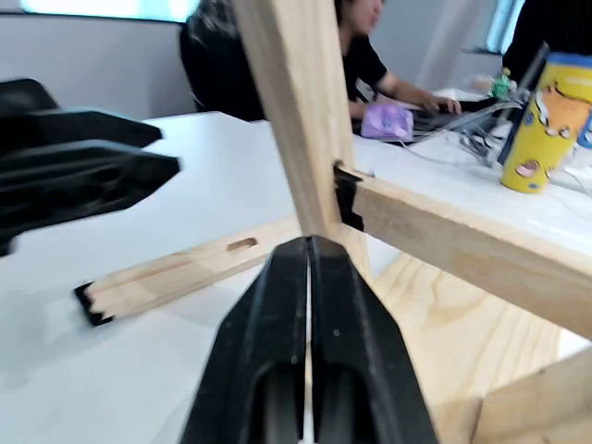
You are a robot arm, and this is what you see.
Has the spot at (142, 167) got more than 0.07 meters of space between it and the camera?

Yes

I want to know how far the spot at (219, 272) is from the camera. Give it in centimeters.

~25.7 centimeters

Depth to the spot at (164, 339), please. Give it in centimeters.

~21.3 centimeters

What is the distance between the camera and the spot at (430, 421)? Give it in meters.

~0.050 meters

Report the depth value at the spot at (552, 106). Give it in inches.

~16.9 inches

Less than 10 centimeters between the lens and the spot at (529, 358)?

No

